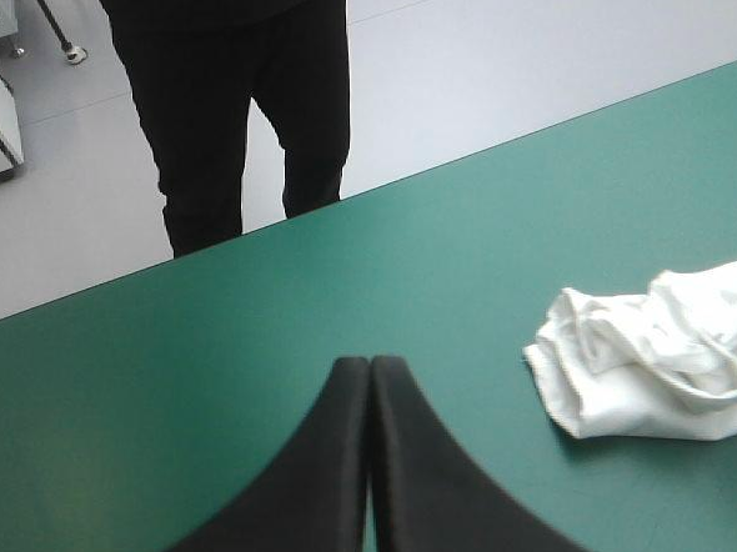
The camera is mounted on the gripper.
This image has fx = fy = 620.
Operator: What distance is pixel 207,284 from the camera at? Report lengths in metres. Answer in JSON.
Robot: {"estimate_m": 0.69}
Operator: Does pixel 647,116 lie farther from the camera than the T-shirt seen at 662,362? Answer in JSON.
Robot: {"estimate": true}
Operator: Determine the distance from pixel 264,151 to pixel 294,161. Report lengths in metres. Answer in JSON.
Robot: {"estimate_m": 0.93}
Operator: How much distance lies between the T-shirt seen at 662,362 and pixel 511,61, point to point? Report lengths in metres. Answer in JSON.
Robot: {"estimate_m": 1.88}
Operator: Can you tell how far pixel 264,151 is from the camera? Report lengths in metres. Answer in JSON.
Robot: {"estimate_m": 2.19}
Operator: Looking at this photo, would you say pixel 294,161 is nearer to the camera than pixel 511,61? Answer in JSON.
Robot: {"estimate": true}
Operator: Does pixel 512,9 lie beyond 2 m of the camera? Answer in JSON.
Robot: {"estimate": true}
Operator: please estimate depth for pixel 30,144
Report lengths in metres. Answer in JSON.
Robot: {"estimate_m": 2.39}
